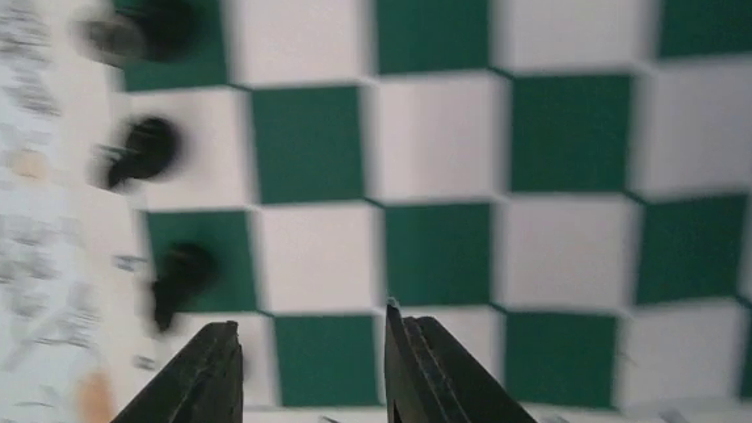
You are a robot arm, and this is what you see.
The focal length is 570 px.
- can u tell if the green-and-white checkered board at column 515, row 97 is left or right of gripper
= right
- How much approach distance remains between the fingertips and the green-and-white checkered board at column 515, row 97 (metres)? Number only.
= 0.079
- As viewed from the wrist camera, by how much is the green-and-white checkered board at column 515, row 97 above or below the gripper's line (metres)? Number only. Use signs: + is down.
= -0.017
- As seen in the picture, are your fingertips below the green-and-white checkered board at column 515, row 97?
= yes
